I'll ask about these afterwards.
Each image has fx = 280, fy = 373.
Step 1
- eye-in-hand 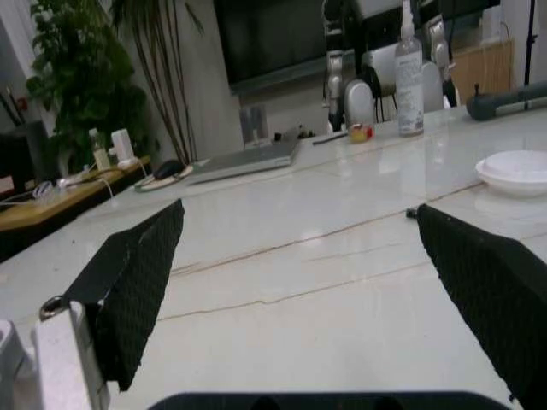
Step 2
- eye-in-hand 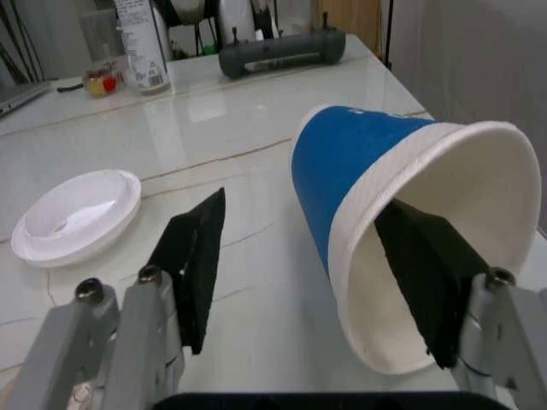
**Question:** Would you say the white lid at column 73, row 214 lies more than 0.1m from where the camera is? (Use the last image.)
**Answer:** yes

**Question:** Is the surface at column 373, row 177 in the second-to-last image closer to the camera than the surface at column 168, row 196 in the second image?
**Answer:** no

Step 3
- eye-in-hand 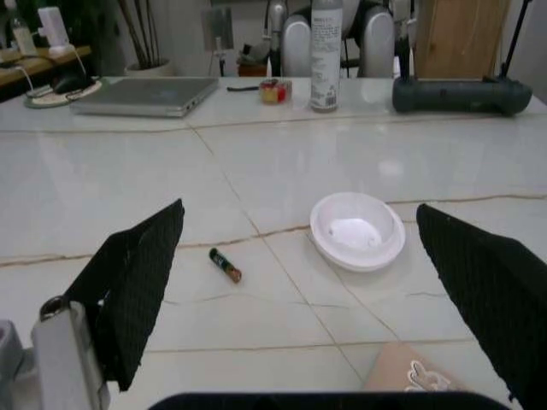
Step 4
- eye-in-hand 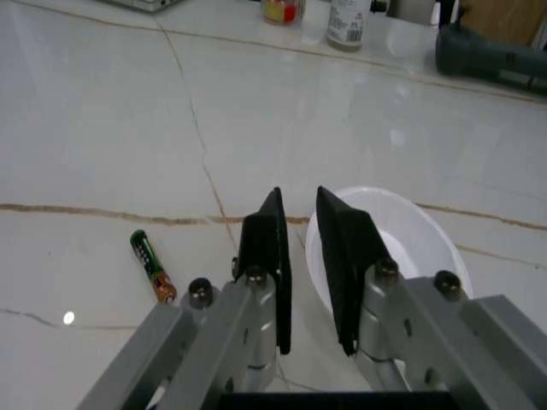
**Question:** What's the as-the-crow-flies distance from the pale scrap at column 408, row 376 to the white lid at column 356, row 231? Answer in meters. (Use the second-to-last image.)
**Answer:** 0.121m

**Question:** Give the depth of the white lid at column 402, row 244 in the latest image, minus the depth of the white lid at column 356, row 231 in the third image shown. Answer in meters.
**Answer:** -0.115m

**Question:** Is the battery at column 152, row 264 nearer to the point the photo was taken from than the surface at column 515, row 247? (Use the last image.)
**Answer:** yes

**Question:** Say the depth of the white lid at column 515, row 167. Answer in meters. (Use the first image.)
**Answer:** 0.356m

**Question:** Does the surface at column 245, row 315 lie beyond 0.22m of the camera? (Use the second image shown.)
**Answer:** no

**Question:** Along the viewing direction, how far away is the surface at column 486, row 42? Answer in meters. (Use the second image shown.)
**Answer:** 0.910m

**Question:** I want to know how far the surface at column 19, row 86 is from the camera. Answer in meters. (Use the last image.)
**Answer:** 0.278m

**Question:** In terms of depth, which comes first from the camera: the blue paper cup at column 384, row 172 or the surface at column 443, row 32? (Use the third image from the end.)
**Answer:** the blue paper cup at column 384, row 172

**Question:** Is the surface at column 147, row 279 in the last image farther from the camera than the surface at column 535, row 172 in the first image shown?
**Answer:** no

